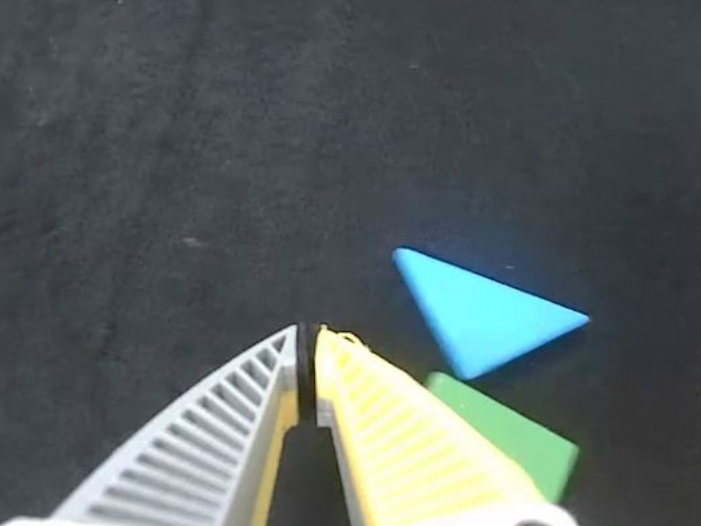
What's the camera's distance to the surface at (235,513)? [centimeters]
Looks like 8.5 cm.
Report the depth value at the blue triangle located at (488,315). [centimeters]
14.0 cm or so.
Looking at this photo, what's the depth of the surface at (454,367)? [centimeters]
That's 14.5 cm.
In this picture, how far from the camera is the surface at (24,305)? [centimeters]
The depth is 14.2 cm.
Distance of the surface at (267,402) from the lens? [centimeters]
I'd estimate 10.6 cm.
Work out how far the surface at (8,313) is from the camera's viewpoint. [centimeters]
Maybe 14.1 cm.
